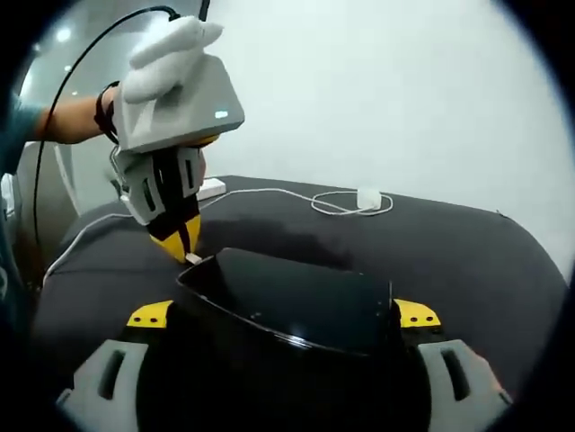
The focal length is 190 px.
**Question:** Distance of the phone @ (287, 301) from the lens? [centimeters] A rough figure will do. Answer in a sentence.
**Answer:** From where the picture was taken, the phone @ (287, 301) is about 12 cm away.

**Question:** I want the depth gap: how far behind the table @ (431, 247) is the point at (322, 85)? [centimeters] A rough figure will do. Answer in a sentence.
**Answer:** Relative to the camera, the point at (322, 85) is deeper than the table @ (431, 247) by 28 cm.

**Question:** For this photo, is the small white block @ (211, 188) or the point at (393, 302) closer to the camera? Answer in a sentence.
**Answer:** Between the point at (393, 302) and the small white block @ (211, 188), the nearer to the camera turns out to be the point at (393, 302).

